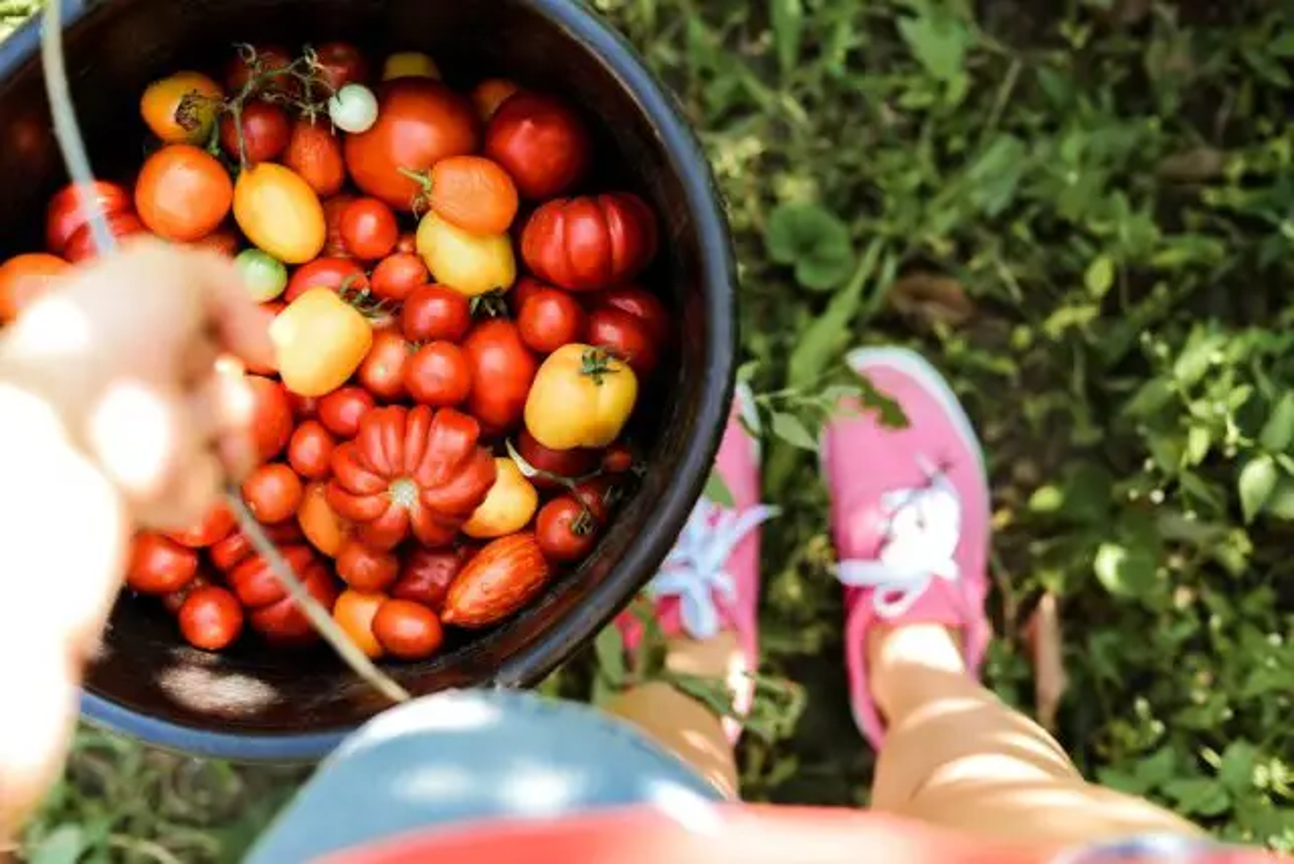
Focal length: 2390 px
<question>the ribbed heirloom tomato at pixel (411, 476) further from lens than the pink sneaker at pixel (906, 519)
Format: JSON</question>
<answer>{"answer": false}</answer>
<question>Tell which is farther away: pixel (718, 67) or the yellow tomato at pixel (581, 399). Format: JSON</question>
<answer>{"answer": "pixel (718, 67)"}</answer>
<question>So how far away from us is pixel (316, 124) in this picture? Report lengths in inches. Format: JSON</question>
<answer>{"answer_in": 44.3}</answer>
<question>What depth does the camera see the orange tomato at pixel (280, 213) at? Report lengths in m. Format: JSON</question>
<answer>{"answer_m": 1.107}</answer>
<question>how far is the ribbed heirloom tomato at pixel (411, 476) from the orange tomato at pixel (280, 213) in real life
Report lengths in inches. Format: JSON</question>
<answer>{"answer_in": 5.4}</answer>
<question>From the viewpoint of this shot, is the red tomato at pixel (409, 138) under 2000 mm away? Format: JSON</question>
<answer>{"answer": true}</answer>
